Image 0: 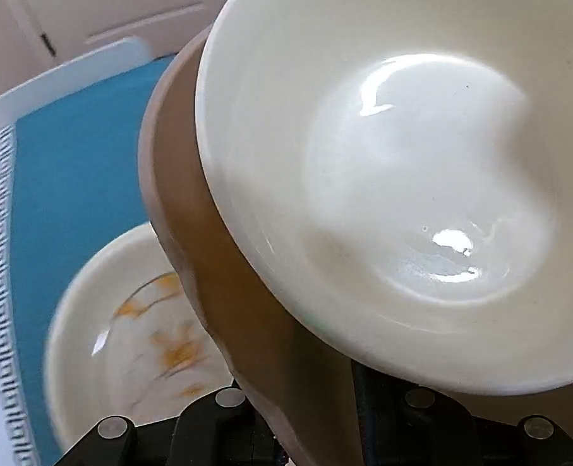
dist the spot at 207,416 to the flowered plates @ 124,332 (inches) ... 7.6
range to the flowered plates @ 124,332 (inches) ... 9.5
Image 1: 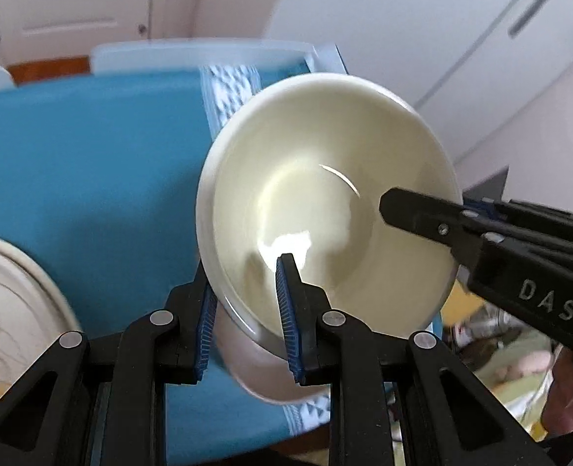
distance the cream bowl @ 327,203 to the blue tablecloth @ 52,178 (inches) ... 8.3
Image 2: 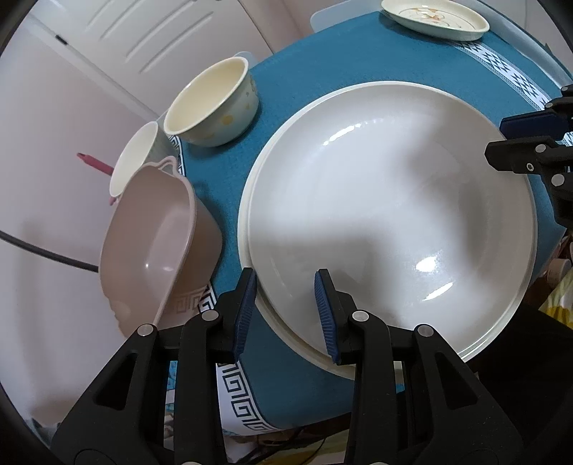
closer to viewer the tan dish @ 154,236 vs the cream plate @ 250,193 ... cream plate
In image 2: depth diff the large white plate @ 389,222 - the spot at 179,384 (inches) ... 3.8
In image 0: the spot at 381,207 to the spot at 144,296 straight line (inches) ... 7.2
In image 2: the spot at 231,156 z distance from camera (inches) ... 9.8
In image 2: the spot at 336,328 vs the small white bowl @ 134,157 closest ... spot at 336,328
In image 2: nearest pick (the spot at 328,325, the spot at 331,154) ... spot at 328,325
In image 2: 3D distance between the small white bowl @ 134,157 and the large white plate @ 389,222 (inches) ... 14.3
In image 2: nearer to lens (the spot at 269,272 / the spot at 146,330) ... spot at 146,330
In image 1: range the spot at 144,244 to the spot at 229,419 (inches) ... 5.9
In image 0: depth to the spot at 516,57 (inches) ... 4.5
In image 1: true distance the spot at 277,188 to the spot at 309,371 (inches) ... 3.9
